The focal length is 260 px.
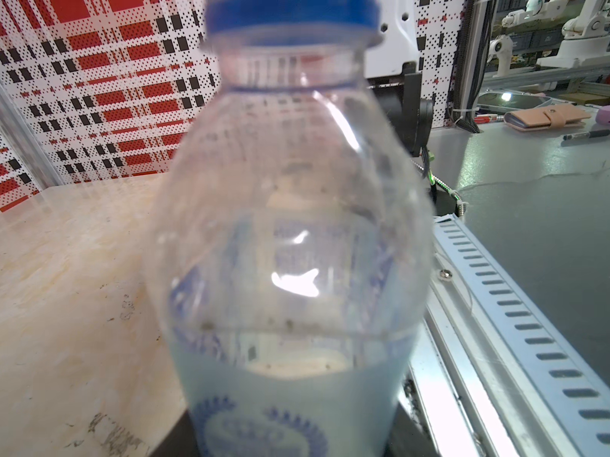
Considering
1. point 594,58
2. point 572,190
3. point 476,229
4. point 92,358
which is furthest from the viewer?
point 594,58

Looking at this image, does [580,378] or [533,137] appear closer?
[580,378]

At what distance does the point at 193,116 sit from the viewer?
581 mm

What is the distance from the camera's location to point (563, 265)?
0.24 metres

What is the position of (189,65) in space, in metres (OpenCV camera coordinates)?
(-0.244, -0.322, 0.526)

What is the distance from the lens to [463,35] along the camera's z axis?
20.43 inches

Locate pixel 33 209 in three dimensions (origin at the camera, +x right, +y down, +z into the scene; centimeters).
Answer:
(-57.3, -3.7, 51.4)

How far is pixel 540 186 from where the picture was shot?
355 millimetres

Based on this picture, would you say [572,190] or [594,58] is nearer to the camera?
[572,190]

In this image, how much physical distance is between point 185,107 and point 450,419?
0.66 m

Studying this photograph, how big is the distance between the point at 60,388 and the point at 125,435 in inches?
3.25

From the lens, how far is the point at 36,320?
0.857ft

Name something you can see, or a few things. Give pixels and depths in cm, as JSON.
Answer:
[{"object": "slotted rail", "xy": [517, 316], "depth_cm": 20.5}]

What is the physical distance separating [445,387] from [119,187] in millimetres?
654

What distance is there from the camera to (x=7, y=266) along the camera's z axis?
1.153 ft

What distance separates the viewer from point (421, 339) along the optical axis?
0.658 ft

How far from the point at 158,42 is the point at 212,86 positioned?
0.12 m

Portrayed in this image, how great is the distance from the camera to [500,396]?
0.17 meters
